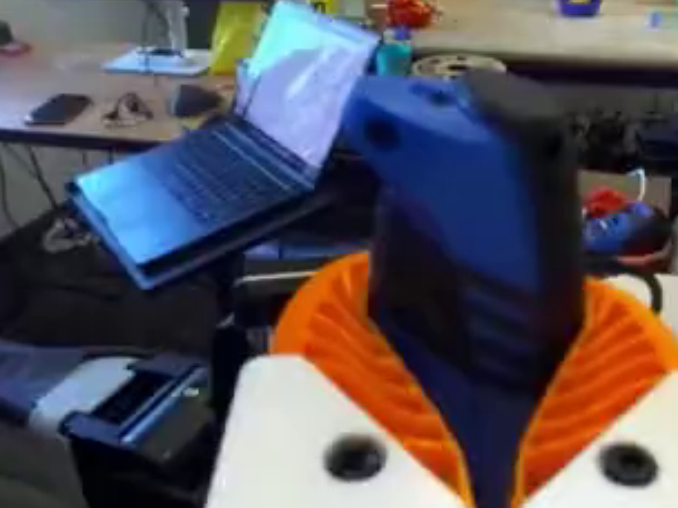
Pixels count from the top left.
Prompt: Between point x=25, y=38 and point x=5, y=168, how far is it? Answer in m. A rough figure will do. Tell me briefly.
Response: Close to 0.4 meters.

Prompt: Between point x=654, y=186 and point x=413, y=32, how far is it? Answer in m. A rough figure will do. Tell me briefly.
Response: Close to 1.3 meters.

Prompt: Between point x=594, y=54 and point x=634, y=219, how far is it? Answer in m. A rough figure will do. Tell me briefly.
Response: Close to 1.1 meters.

Prompt: Tell me: point x=5, y=168 or point x=654, y=186, which is nearer the camera? Tell me briefly.
Response: Point x=654, y=186, I think.

Prompt: Need depth of point x=121, y=304 from the camera. Answer in m. A rough figure will do. Tell me briefly.
Response: Its depth is about 2.6 meters.

Prompt: Quick one: depth of point x=634, y=219? Answer in m. A rough figure will do. Tell me briefly.
Response: It's roughly 1.1 meters from the lens.

